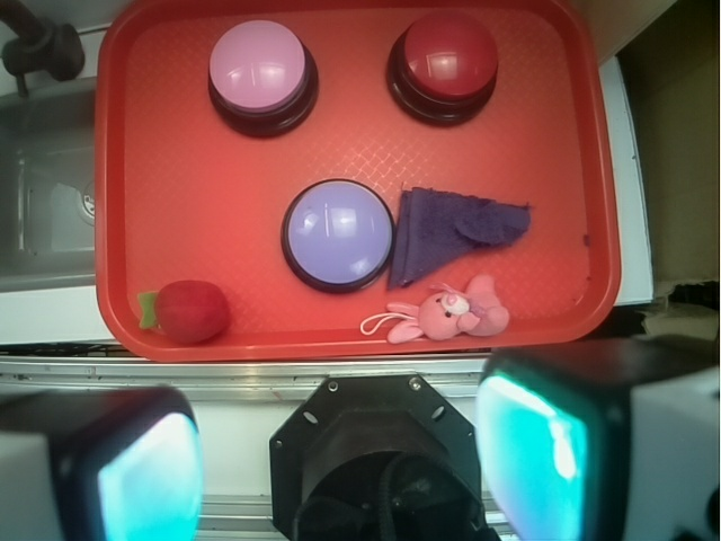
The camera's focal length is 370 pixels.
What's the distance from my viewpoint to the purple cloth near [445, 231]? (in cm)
27.5 centimetres
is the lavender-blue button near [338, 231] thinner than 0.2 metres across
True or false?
True
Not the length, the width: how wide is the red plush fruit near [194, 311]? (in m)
0.042 metres
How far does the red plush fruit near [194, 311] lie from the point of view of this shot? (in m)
0.243 metres
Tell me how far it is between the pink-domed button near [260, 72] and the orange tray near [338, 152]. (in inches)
3.1 inches
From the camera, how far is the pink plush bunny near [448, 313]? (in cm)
25.7 centimetres
